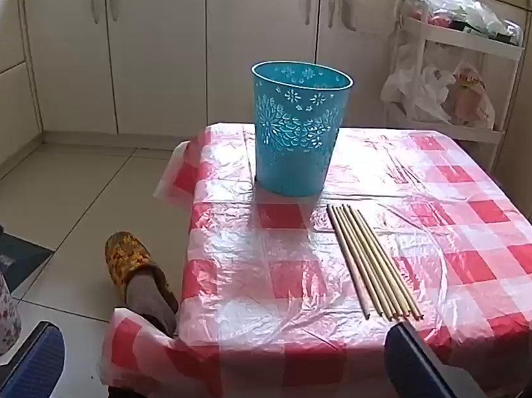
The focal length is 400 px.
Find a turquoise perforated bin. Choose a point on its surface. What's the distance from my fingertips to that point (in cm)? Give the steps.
Where the fingertips would meet: at (221, 317), depth: about 13.1 cm
Turquoise perforated bin: at (301, 128), depth: about 48.1 cm
Ahead = object depth - fingertip depth = 48.1 - 13.1 = 35.0 cm
Right of the fingertips: about 9.8 cm
Down from the fingertips: about -14.0 cm
Straight-line distance = sqrt(ahead^2 + right^2 + down^2) = sqrt(35.0^2 + 9.8^2 + (-14.0)^2) = 38.9 cm
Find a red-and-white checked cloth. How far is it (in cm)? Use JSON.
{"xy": [516, 260], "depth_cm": 41.9}
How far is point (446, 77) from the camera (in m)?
0.950
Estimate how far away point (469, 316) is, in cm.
35.2
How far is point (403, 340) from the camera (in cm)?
9.8
